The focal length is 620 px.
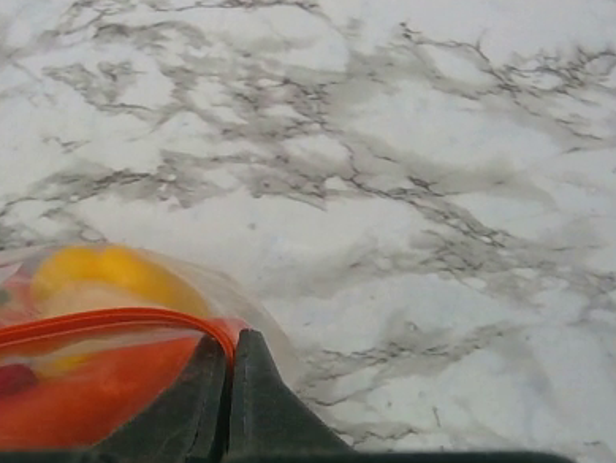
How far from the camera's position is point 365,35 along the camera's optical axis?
0.444m

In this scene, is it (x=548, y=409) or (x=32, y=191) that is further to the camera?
(x=32, y=191)

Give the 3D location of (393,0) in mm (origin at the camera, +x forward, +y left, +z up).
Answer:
(454, -60, 163)

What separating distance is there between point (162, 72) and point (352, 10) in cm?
14.2

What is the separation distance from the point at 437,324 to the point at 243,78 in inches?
8.29

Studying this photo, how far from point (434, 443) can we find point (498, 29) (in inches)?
11.04

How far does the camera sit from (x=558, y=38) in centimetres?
43.8

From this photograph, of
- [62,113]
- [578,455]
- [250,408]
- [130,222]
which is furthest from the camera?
[62,113]

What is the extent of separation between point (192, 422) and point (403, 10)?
0.415 m

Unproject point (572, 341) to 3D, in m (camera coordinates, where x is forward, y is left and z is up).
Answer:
(0.358, -0.149, -0.062)

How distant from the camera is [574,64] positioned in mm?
429

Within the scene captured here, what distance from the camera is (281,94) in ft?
1.400

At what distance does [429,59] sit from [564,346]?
0.206 m

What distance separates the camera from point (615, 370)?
351 mm

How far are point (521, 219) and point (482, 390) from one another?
0.354 ft

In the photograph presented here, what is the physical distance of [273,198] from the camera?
0.397 m

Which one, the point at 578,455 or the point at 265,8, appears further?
the point at 265,8

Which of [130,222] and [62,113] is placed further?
[62,113]

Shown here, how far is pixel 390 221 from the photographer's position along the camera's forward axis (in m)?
0.389

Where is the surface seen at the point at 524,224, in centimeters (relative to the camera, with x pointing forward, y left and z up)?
(38.6, -13.0, 0.4)

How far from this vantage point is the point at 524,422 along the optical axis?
1.119 feet

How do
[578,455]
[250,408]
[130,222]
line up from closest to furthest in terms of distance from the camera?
[250,408] → [578,455] → [130,222]

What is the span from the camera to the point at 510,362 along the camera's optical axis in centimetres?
35.4
